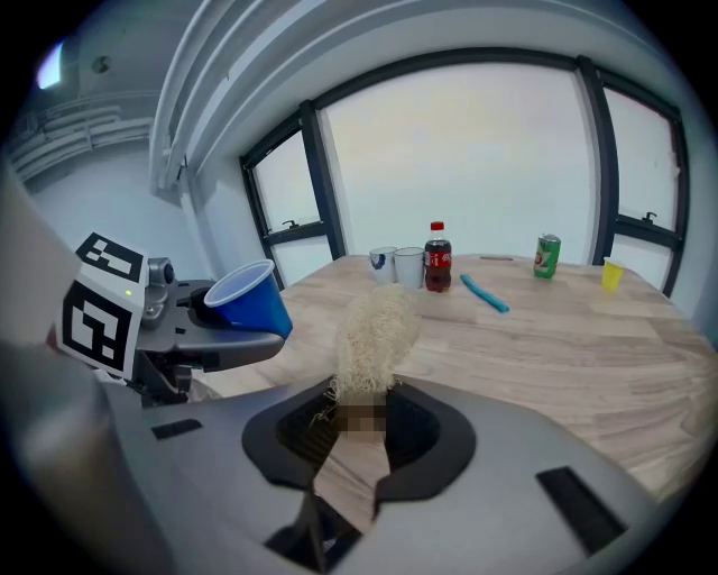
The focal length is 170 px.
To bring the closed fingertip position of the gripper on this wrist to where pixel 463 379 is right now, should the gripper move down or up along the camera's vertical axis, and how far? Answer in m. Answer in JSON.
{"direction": "down", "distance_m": 0.061}

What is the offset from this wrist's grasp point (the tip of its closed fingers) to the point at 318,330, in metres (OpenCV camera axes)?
(-0.082, 0.031, 0.229)

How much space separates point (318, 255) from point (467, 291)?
118.9 cm

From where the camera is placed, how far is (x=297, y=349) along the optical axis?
29.3 cm

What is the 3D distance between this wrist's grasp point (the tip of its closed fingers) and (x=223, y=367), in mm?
108

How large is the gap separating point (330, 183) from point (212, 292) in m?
1.12

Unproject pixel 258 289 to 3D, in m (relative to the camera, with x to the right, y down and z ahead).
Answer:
(-0.083, -0.001, 0.125)

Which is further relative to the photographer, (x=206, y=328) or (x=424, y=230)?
(x=424, y=230)

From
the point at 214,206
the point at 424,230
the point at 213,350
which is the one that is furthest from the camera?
the point at 214,206

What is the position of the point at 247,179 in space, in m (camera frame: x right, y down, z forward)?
(-1.083, -1.054, 1.262)

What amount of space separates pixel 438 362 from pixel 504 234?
90.5 cm

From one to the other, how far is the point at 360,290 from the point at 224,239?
1.79 metres

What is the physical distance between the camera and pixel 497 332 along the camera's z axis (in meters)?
0.23

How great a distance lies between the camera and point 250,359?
0.405ft

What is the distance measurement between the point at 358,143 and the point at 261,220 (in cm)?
115.1

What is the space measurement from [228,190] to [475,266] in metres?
1.92

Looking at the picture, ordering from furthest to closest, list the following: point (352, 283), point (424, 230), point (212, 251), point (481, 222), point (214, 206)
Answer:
point (212, 251)
point (214, 206)
point (424, 230)
point (481, 222)
point (352, 283)

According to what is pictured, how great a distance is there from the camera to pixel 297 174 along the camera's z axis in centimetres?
109.0

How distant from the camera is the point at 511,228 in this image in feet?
2.24

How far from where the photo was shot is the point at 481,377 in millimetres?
176

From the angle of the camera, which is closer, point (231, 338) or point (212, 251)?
point (231, 338)

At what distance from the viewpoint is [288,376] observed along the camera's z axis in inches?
9.37

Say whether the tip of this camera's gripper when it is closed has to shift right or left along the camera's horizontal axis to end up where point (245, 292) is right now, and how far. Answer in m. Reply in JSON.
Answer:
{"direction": "left", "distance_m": 0.084}

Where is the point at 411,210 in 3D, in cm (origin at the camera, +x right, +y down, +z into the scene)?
(28.5, -45.4, 89.7)

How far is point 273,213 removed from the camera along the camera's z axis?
1399 millimetres

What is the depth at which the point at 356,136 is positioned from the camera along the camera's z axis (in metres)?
0.81

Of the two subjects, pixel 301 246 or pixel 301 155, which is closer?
pixel 301 155
